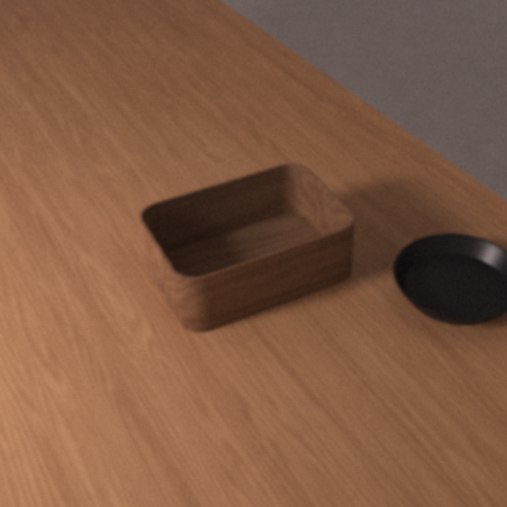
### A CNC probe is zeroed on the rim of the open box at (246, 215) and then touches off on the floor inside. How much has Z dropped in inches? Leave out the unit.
2.1

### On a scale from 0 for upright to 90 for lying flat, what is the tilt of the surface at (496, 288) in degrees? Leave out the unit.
90

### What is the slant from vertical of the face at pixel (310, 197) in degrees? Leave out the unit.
0

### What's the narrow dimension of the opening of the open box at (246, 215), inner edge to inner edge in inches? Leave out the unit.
4.1

